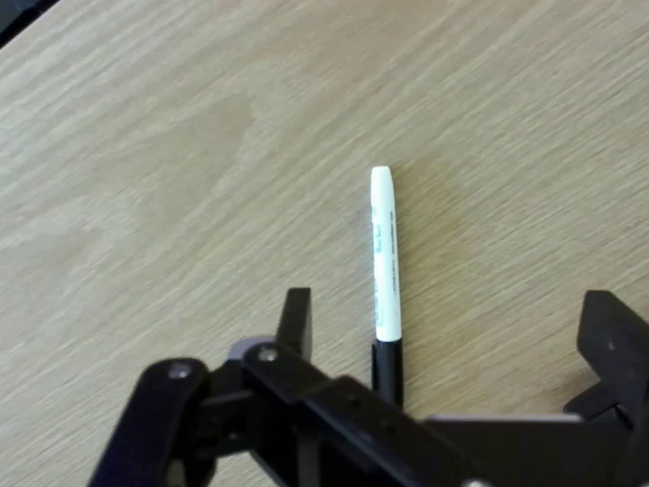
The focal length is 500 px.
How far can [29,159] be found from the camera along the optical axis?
0.860 ft

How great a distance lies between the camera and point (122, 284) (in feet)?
0.893

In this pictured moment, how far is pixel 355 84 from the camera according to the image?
9.46 inches

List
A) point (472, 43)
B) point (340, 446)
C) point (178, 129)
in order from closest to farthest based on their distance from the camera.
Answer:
point (340, 446)
point (472, 43)
point (178, 129)

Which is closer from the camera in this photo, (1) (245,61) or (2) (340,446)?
(2) (340,446)

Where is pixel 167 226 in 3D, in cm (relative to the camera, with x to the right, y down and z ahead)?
(-8.1, -0.9, 26.3)

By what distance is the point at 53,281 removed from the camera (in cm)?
27.5

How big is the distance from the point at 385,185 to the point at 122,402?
191 mm

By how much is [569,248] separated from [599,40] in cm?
10.1

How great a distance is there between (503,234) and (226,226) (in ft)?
0.469

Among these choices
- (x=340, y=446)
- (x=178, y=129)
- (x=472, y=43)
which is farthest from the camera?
(x=178, y=129)

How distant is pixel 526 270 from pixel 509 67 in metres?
0.102

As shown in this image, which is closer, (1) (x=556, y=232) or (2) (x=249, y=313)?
(1) (x=556, y=232)

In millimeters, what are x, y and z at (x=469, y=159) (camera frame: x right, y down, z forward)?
(72, -42, 243)

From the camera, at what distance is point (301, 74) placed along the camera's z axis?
9.51 inches

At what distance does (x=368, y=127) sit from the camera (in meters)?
0.244

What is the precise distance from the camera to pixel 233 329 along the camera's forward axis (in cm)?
27.2

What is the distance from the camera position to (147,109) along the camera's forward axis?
0.825ft

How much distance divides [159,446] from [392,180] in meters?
0.182

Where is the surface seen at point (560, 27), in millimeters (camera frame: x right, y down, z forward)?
(111, -102, 226)

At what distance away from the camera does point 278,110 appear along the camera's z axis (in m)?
0.246

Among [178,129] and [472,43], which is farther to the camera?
[178,129]

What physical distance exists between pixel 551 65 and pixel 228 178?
16.7cm
